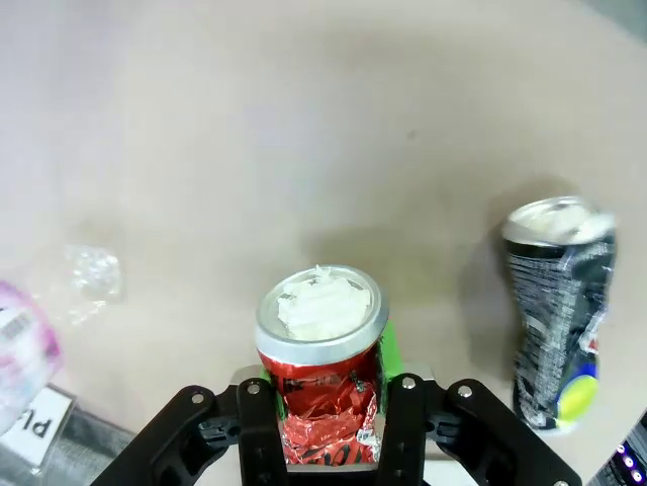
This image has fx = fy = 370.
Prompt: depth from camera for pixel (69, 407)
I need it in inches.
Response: 9.6in

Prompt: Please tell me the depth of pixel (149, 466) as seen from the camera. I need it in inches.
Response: 2.7in

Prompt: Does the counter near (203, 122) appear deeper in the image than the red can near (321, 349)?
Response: yes

